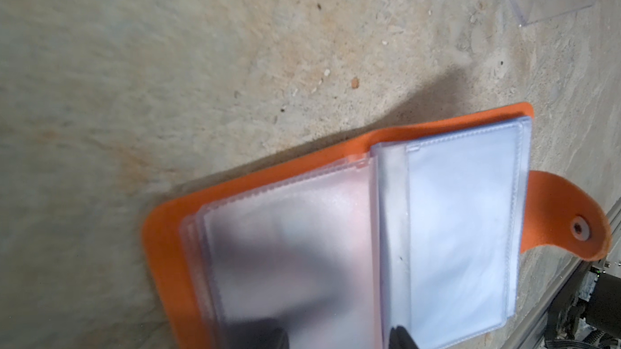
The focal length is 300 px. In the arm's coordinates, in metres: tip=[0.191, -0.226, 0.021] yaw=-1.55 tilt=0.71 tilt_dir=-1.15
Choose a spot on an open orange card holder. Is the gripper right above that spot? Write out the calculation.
Open orange card holder: at (169, 258)
Spot straight below the gripper: (318, 329)
Error right in the picture ≈ -0.040 m
Error up in the picture ≈ 0.035 m
Picture right, in the arm's axes = (cos(yaw), sin(yaw)) = (cos(-1.55), sin(-1.55)) = (0.021, -1.000)
Picture up, in the arm's axes = (-sin(yaw), cos(yaw)) = (1.000, 0.021)
Move = error right · picture right + error up · picture up = -0.040 · (0.021, -1.000) + 0.035 · (1.000, 0.021) = (0.034, 0.041) m
New position = tip + move = (0.191, -0.226) + (0.034, 0.041) = (0.225, -0.185) m
Distance to move = √(0.034² + 0.041²) = 0.053 m
Lined up (within 0.02 m)? 0.053 ≥ 0.02, so no
